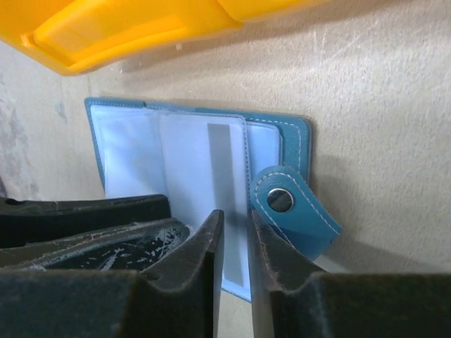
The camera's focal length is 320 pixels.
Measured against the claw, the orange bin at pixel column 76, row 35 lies left.
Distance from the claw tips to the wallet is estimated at three centimetres.
